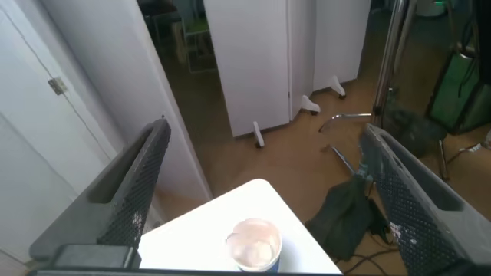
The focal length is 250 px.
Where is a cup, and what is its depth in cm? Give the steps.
Pixel: (255, 241)
Opposite edges: (227, 245), (281, 245)
Span in the image = 281 - 227 = 54 px
Real span ≈ 7.4 cm
Depth = focal length · real span / span in the image = 250 · 7.4 / 54 = 34.3 cm
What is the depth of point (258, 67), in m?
1.384
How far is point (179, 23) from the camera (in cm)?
245.2
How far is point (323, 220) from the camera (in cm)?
104.5
